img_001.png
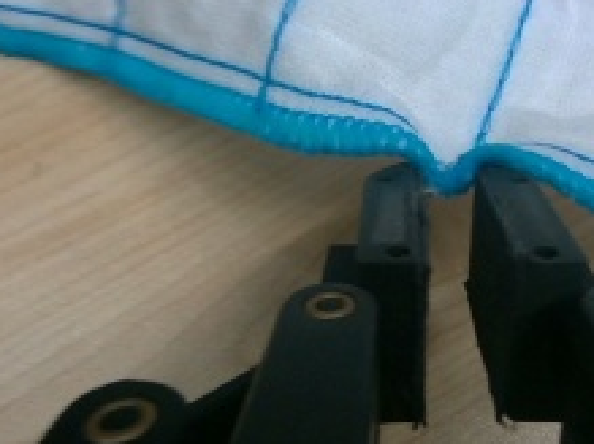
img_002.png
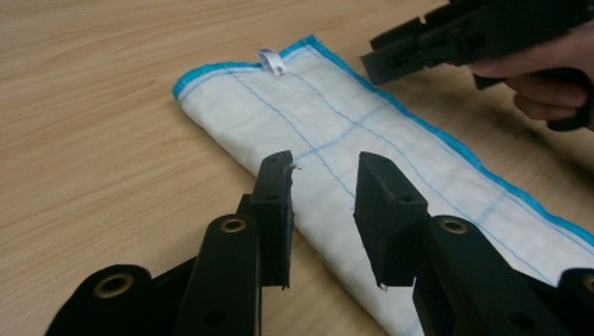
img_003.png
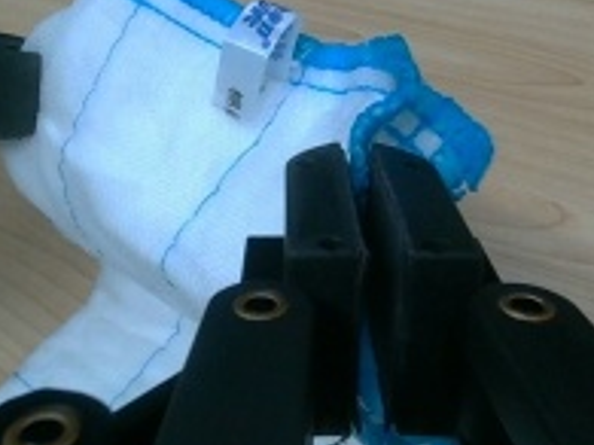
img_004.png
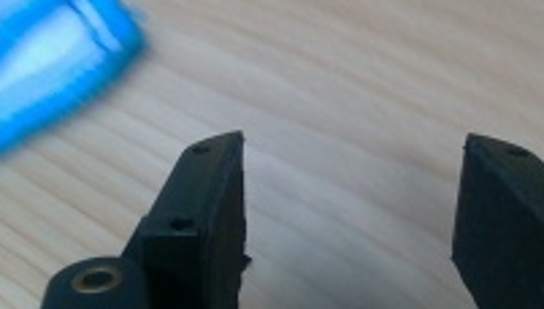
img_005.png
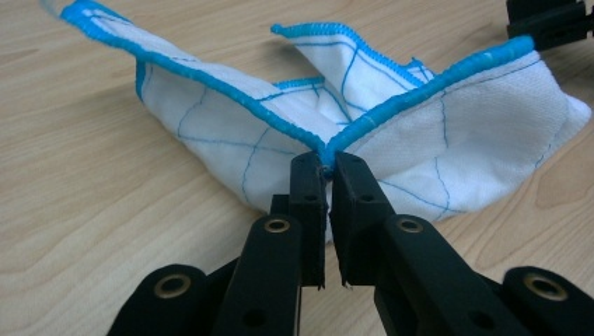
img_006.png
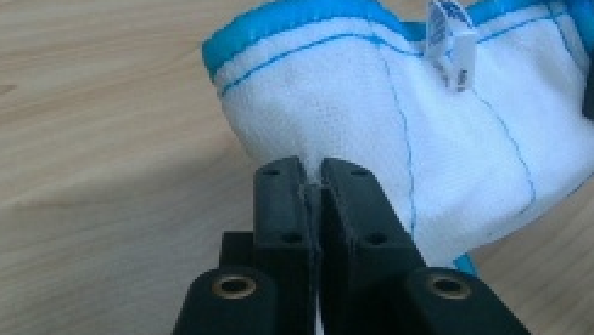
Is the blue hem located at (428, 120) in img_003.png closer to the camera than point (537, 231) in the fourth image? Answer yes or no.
No
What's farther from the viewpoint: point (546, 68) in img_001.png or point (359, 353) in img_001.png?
Point (546, 68) in img_001.png
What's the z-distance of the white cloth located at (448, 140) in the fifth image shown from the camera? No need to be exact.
About 0.13 m
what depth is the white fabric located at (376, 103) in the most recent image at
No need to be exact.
About 0.11 m
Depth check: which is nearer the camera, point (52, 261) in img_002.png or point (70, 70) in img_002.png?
Point (52, 261) in img_002.png
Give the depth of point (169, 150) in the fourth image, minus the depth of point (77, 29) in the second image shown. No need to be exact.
-0.10 m
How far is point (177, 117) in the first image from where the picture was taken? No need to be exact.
About 0.15 m
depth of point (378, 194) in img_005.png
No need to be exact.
About 0.08 m
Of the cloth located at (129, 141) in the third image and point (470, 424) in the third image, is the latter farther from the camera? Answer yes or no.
No
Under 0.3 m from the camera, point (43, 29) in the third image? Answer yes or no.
Yes
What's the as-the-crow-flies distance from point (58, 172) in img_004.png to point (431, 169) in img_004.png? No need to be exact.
About 0.09 m
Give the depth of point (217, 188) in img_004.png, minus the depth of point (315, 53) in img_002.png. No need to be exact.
-0.17 m
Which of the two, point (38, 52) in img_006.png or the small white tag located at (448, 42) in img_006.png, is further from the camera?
Point (38, 52) in img_006.png
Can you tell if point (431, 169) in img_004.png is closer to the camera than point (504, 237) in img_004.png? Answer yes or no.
No
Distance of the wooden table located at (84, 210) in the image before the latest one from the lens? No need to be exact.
About 0.15 m
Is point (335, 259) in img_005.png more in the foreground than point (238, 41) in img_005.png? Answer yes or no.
Yes
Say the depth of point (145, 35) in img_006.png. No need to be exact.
About 0.27 m
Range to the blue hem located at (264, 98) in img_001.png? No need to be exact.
About 0.12 m
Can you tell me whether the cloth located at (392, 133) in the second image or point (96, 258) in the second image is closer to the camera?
Point (96, 258) in the second image
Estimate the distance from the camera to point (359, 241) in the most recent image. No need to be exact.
About 0.08 m
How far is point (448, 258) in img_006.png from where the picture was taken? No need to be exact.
About 0.12 m
